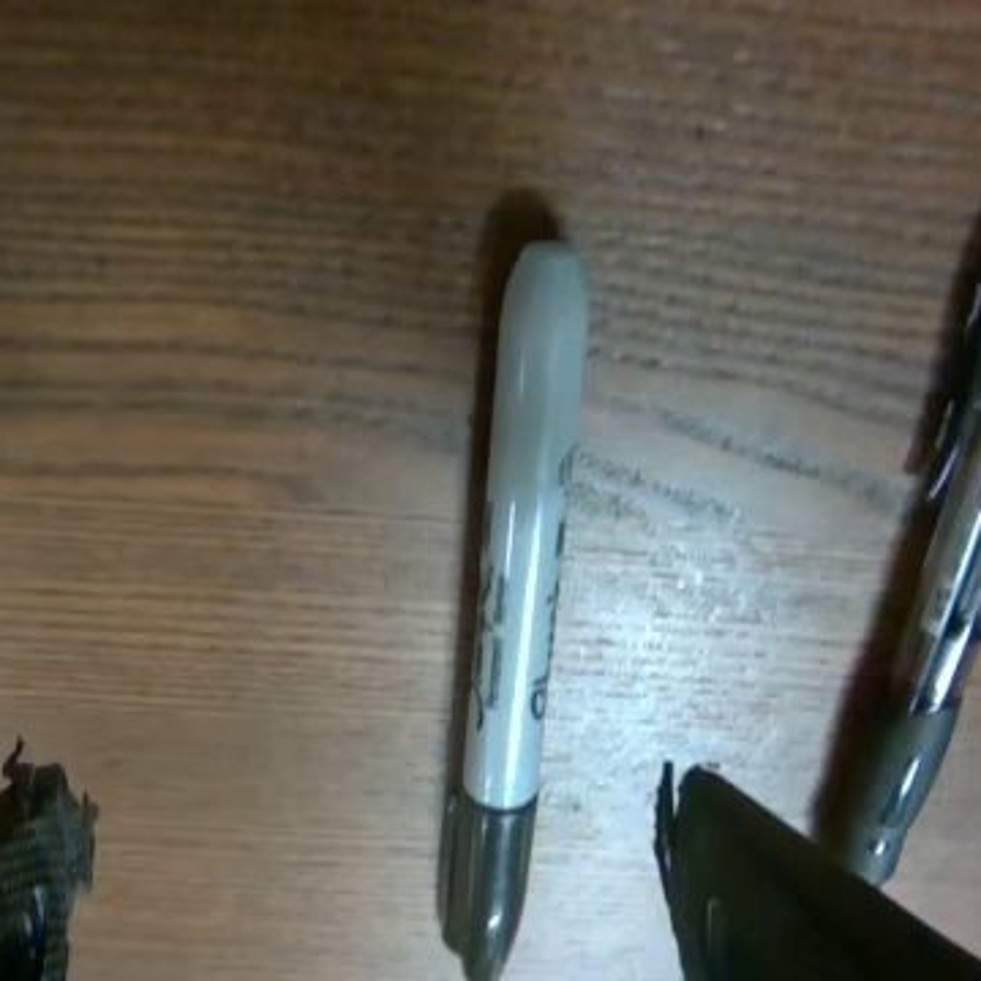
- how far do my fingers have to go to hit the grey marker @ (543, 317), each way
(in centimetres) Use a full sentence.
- Along the gripper's own axes, the grey marker @ (543, 317) is offset from the fingertips by 2.1cm to the right, 4.5cm up and 3.8cm forward.
